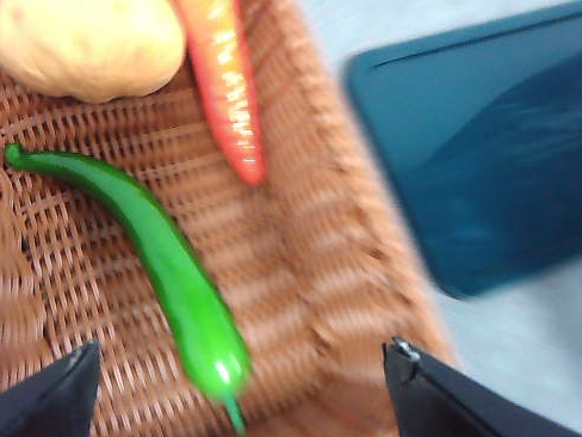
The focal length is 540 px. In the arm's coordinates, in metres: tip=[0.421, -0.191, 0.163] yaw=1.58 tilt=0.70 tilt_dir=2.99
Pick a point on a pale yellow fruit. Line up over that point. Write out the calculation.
Pale yellow fruit: pixel (85, 30)
Where the gripper would land: (213, 390)
Gap right in the image ≈ -0.061 m
Gap up in the image ≈ 0.156 m
Image right, in the arm's axes = (cos(yaw), sin(yaw)) = (cos(1.58), sin(1.58)) = (-0.009, 1.000)
Image up, in the arm's axes = (-sin(yaw), cos(yaw)) = (-1.000, -0.009)
Move = gap right × image right + gap up × image up = -0.061 × (-0.009, 1.000) + 0.156 × (-1.000, -0.009) = (-0.155, -0.062) m
Target = tip + move = (0.421, -0.191) + (-0.155, -0.062) = (0.266, -0.253) m
Length of the move = √((-0.155)² + (-0.062)²) = 0.167 m
Lined up to begin with (within 0.02 m)? 0.167 ≥ 0.02, so no
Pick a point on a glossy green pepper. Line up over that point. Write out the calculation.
Glossy green pepper: pixel (159, 260)
Where the gripper would land: (213, 390)
Gap right in the image ≈ -0.025 m
Gap up in the image ≈ 0.057 m
Image right, in the arm's axes = (cos(yaw), sin(yaw)) = (cos(1.58), sin(1.58)) = (-0.009, 1.000)
Image up, in the arm's axes = (-sin(yaw), cos(yaw)) = (-1.000, -0.009)
Move = gap right × image right + gap up × image up = -0.025 × (-0.009, 1.000) + 0.057 × (-1.000, -0.009) = (-0.057, -0.026) m
Target = tip + move = (0.421, -0.191) + (-0.057, -0.026) = (0.364, -0.217) m
Length of the move = √((-0.057)² + (-0.026)²) = 0.063 m
Lined up to begin with (within 0.02 m)? 0.063 ≥ 0.02, so no
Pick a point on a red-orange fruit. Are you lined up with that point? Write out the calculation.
Red-orange fruit: pixel (218, 68)
Where the gripper would land: (213, 390)
Gap right in the image ≈ 0.000 m
Gap up in the image ≈ 0.154 m
Image right, in the arm's axes = (cos(yaw), sin(yaw)) = (cos(1.58), sin(1.58)) = (-0.009, 1.000)
Image up, in the arm's axes = (-sin(yaw), cos(yaw)) = (-1.000, -0.009)
Move = gap right × image right + gap up × image up = 0.000 × (-0.009, 1.000) + 0.154 × (-1.000, -0.009) = (-0.154, -0.001) m
Target = tip + move = (0.421, -0.191) + (-0.154, -0.001) = (0.267, -0.192) m
Length of the move = √((-0.154)² + (-0.001)²) = 0.154 m
Lined up (within 0.02 m)? 0.154 ≥ 0.02, so no
